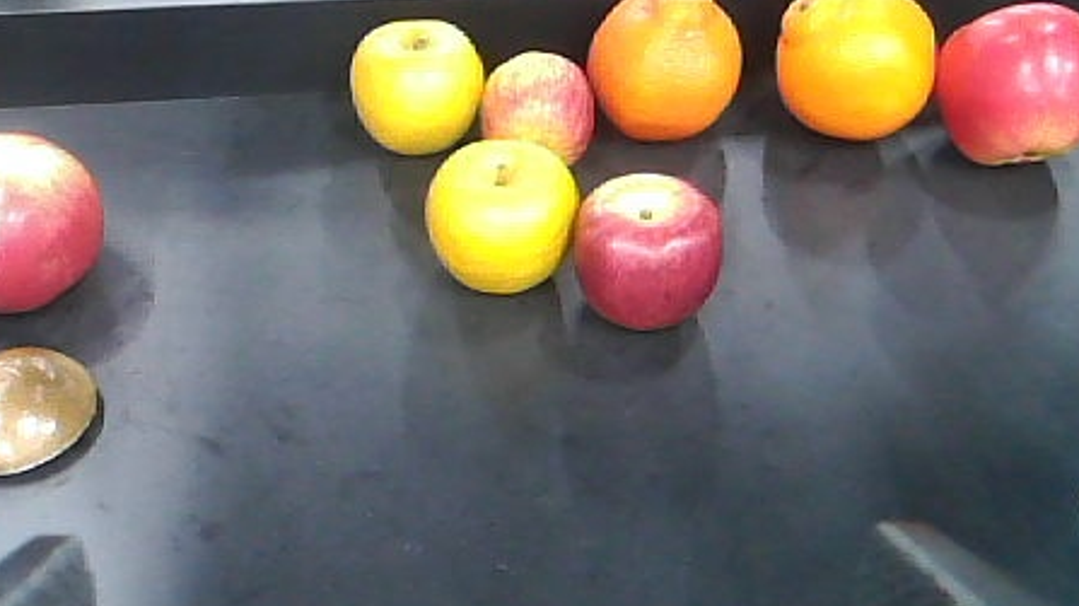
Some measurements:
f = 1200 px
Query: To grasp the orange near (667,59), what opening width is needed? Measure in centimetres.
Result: 9.2 centimetres
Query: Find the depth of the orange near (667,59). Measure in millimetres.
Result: 694 millimetres
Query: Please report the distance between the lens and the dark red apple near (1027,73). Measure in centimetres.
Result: 66.7 centimetres
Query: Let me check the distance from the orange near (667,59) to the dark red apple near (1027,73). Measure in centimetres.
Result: 19.6 centimetres
